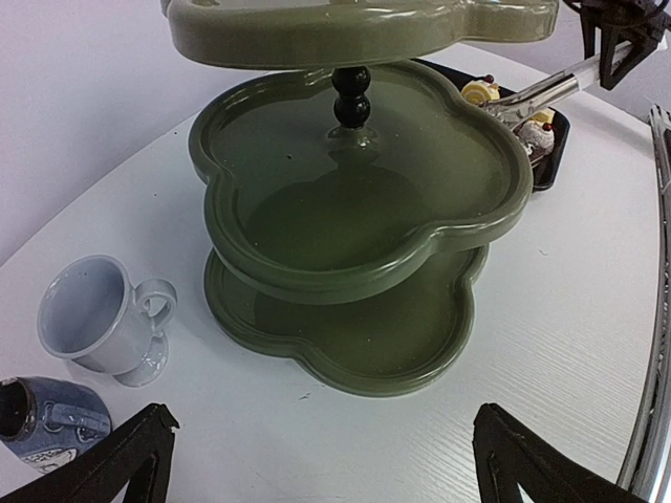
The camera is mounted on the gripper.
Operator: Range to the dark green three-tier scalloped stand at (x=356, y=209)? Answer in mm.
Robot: Around 204 mm.
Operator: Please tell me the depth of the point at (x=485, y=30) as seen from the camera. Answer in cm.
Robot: Around 10 cm.
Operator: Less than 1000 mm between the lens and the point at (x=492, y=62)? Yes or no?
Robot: Yes.
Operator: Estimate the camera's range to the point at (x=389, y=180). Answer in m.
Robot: Around 0.21 m.
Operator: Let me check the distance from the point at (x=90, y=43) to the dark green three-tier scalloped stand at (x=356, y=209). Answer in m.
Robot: Around 0.44 m.
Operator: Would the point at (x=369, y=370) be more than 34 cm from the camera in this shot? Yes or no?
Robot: No.
